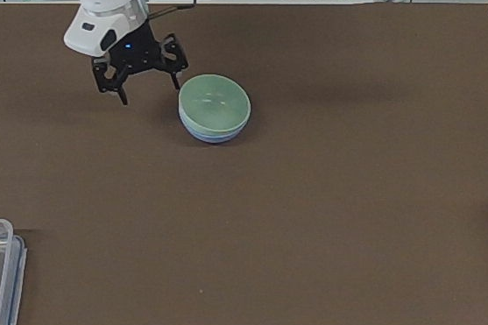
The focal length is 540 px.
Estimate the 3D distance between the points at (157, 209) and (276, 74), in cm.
38.4
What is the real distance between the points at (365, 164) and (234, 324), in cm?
38.2
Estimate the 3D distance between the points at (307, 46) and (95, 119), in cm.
47.9
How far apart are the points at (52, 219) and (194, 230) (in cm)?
24.6
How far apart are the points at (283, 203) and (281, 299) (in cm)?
16.7
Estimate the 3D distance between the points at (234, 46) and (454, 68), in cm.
46.9
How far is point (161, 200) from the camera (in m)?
0.96
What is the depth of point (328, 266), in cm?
89.2
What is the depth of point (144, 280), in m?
0.88
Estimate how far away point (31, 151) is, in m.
1.01
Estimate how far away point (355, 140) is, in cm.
103.8
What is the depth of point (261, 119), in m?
1.06
